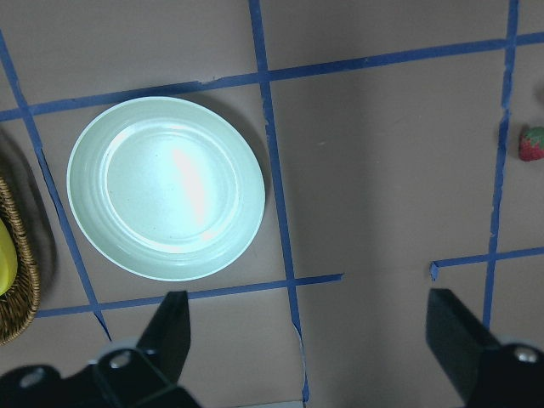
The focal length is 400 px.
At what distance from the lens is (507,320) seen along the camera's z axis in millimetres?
502

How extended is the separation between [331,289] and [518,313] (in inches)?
9.57

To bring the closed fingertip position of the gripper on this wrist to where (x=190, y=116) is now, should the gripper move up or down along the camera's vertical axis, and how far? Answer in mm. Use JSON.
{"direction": "up", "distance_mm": 122}

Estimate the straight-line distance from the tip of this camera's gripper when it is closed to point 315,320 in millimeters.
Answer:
353

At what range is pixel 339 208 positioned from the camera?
0.44 m

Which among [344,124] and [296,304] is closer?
[344,124]

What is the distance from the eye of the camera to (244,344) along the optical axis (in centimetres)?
50.5

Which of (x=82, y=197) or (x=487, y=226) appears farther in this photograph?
(x=487, y=226)

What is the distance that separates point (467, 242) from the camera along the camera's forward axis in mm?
457

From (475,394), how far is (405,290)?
42.1cm

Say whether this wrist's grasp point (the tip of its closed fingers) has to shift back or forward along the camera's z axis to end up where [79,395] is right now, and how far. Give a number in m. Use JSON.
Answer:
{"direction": "back", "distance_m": 0.065}

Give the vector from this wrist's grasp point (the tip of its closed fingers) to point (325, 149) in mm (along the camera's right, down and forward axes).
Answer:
(37, -95, 252)

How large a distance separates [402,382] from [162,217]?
0.39 metres

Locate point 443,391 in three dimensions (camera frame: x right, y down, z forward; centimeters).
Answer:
(22.7, 26.0, 54.6)

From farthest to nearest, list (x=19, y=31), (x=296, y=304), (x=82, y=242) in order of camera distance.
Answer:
(x=296, y=304) → (x=82, y=242) → (x=19, y=31)

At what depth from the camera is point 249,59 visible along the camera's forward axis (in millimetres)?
376

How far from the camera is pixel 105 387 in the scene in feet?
0.29

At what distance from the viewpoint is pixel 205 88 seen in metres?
0.39

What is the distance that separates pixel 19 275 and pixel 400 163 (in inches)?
17.23

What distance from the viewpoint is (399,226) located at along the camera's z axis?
44.7cm

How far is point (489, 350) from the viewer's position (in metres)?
0.11

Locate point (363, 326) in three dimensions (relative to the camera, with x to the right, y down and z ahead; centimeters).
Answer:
(10.6, 15.5, 49.9)

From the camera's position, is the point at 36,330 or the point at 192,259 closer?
the point at 192,259

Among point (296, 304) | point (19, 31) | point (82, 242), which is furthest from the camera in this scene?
point (296, 304)

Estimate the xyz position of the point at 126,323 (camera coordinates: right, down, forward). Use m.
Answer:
(-0.187, 0.148, 0.488)

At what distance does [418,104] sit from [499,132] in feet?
0.30

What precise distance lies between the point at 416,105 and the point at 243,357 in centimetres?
36.7
